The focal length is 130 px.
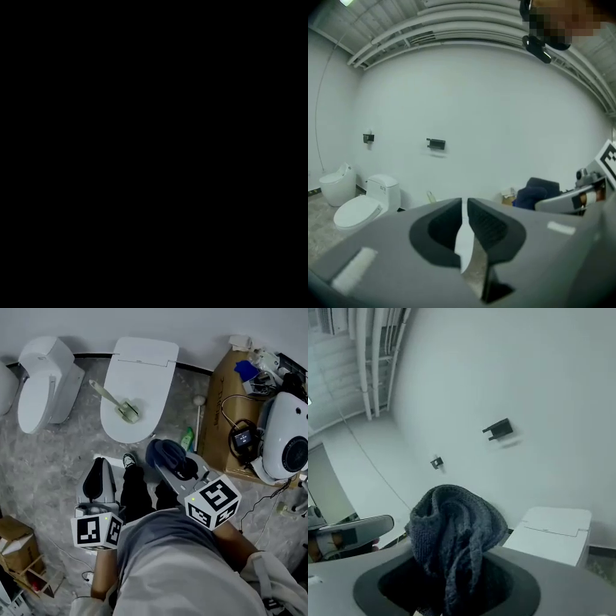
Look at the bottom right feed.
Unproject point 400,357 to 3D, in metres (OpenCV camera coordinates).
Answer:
(-0.776, -1.433, 1.435)

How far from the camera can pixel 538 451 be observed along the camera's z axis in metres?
0.788

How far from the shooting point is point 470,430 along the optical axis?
116.6 centimetres

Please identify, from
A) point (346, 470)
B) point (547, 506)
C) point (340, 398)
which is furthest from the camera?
point (346, 470)

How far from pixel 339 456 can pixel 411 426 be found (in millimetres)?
1610

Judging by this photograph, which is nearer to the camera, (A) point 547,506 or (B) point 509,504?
(A) point 547,506

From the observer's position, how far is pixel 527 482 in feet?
3.076

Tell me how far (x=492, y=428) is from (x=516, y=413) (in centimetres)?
19.1

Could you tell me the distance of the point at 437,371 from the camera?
1.128 metres

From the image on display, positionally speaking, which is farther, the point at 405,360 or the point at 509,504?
the point at 405,360

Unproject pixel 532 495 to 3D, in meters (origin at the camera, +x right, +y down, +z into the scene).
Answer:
(0.542, 0.250, 0.946)

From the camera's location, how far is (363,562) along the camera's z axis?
1.97 inches

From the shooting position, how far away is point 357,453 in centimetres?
217.0

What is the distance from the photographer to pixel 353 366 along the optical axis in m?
1.396

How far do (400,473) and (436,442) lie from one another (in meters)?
1.293

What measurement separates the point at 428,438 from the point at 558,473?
1.577 metres

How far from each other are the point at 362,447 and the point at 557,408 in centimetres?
297.2

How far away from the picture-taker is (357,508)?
1.982 metres

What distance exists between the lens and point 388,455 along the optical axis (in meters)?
2.472

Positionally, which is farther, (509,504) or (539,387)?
(509,504)

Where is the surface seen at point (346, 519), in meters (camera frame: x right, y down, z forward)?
(-2.242, 1.084, 1.869)

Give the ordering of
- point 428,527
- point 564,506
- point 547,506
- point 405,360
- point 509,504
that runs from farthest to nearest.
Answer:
point 405,360 → point 509,504 → point 547,506 → point 564,506 → point 428,527

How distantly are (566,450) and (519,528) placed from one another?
535mm
